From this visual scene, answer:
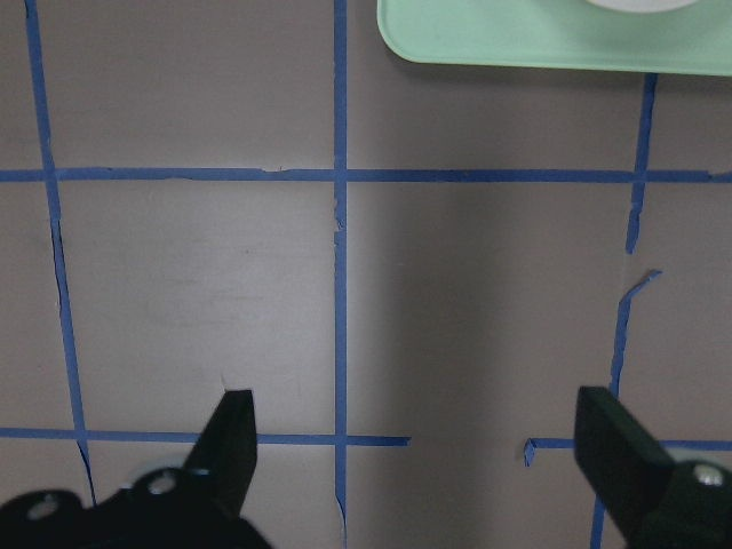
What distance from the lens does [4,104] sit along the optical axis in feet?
1.395

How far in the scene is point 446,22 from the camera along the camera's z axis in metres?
0.403

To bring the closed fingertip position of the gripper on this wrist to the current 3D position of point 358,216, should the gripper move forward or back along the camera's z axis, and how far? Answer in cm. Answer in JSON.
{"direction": "forward", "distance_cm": 28.0}

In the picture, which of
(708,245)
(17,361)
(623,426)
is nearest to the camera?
(623,426)

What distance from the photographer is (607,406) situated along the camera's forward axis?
0.422 feet

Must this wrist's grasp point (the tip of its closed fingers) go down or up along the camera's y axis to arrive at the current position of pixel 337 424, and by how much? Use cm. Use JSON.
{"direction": "down", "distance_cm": 9.9}

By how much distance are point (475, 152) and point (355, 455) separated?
0.942 feet

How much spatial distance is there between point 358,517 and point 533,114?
390 millimetres

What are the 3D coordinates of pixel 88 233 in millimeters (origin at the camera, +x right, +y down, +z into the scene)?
(-239, -32, 445)

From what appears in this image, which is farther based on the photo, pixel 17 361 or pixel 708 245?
pixel 17 361

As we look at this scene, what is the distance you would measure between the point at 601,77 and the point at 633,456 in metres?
0.374

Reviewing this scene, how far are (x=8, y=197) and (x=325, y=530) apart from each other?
0.405 m

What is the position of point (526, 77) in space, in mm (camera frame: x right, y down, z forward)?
(117, -150, 412)

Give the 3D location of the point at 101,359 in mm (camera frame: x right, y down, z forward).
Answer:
(-241, 77, 471)

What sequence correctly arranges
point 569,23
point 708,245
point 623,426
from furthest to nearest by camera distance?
point 708,245 > point 569,23 > point 623,426

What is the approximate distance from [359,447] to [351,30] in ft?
1.158

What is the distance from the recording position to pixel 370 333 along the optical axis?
18.16 inches

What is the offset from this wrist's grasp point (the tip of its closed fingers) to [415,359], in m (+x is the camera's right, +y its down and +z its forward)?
(0.024, 0.037, 0.307)

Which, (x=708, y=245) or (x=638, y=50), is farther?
(x=708, y=245)

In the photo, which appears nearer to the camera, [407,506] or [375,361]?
[375,361]

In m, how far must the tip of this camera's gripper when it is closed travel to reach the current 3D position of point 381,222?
0.292

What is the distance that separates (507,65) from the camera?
410 mm

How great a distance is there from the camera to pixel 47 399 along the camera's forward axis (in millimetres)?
482

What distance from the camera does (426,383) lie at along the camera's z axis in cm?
47.1

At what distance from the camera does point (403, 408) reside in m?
0.477

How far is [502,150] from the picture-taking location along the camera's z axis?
425 mm

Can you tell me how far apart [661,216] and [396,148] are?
22.2 cm
